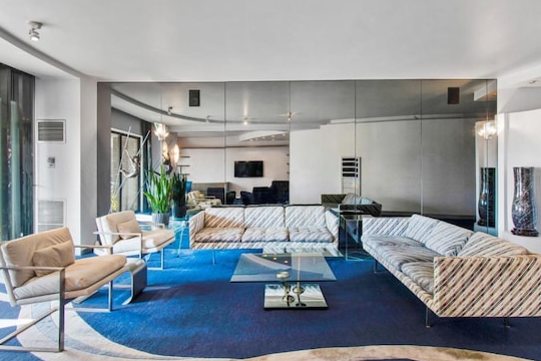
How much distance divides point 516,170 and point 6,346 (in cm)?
662

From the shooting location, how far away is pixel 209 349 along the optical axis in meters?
2.26

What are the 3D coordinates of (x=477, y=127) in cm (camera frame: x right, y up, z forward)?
(364, 92, 531)

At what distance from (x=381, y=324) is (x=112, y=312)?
252 centimetres

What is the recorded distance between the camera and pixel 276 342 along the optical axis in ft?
7.69

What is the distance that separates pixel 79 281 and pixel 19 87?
3.84 m

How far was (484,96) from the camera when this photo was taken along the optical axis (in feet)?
17.2

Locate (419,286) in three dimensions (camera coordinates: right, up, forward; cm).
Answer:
(135, -96, 270)

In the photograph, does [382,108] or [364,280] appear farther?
[382,108]

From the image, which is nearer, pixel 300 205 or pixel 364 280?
pixel 364 280

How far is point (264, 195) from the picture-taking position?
5496 mm

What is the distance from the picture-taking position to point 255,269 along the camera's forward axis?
327 cm

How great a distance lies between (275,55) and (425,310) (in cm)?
354

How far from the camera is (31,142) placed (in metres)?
4.80

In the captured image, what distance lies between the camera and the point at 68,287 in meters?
2.37

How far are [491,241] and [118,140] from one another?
19.1 feet

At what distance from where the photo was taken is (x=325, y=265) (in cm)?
337

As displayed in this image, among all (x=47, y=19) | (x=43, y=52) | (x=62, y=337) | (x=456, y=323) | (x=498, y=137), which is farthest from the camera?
(x=498, y=137)

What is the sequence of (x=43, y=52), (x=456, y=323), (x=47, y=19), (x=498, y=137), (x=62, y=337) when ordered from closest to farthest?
(x=62, y=337) < (x=456, y=323) < (x=47, y=19) < (x=43, y=52) < (x=498, y=137)

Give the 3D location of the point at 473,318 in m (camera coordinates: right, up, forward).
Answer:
(1.90, -1.29, 2.79)

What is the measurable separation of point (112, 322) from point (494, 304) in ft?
10.6

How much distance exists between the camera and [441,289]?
93.6 inches
